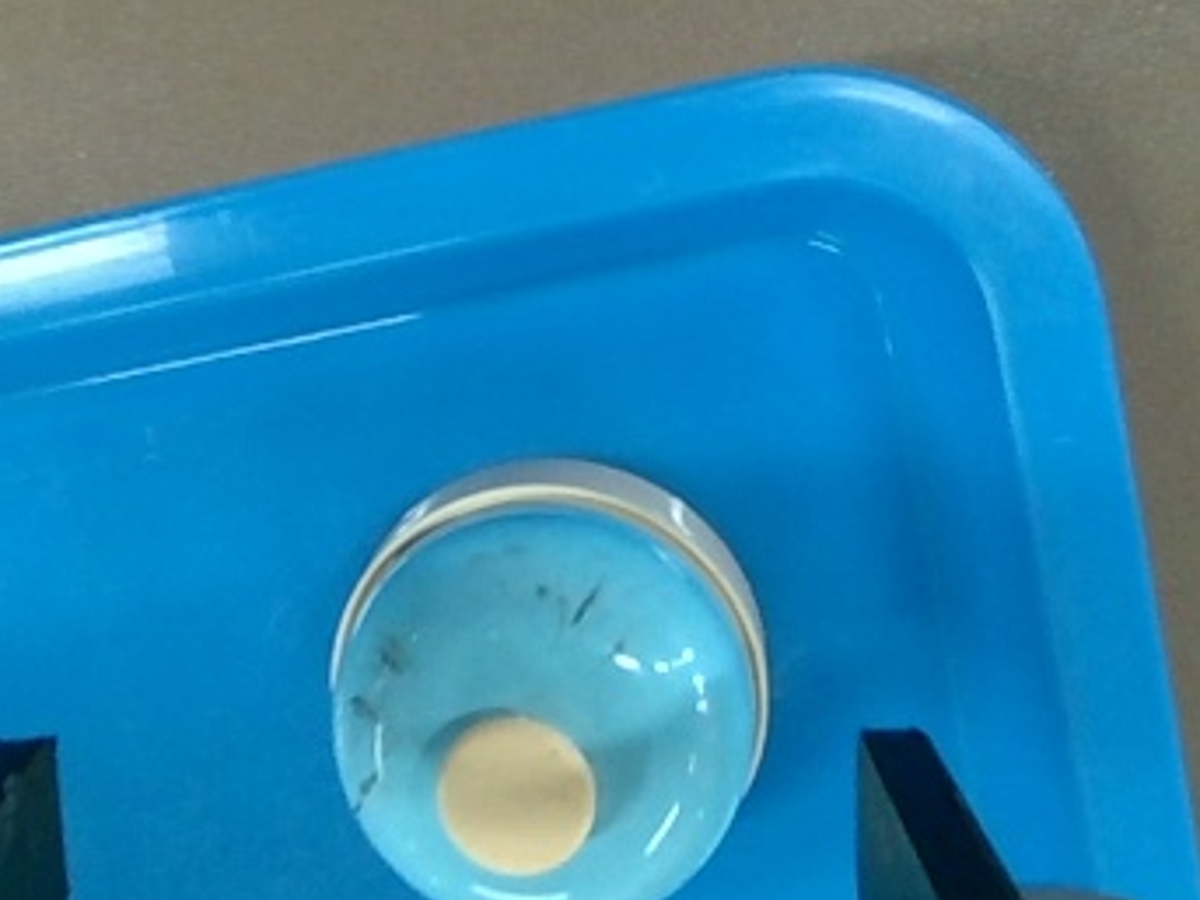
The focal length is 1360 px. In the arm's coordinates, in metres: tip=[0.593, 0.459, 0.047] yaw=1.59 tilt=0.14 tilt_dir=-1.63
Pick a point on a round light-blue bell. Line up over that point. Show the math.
Round light-blue bell: at (544, 695)
Where the gripper would land: (461, 750)
Error right in the image ≈ 0.009 m
Error up in the image ≈ 0.005 m
Image right, in the arm's axes = (cos(yaw), sin(yaw)) = (cos(1.59), sin(1.59)) = (-0.019, 1.000)
Image up, in the arm's axes = (-sin(yaw), cos(yaw)) = (-1.000, -0.019)
Move = error right * image right + error up * image up = 0.009 * (-0.019, 1.000) + 0.005 * (-1.000, -0.019) = (-0.005, 0.009) m
Goal = tip + move = (0.593, 0.459) + (-0.005, 0.009) = (0.588, 0.468) m
Length of the move = sqrt((-0.005)^2 + 0.009^2) = 0.010 m
Lined up before the move (within 0.02 m)? 0.010 < 0.02, so yes
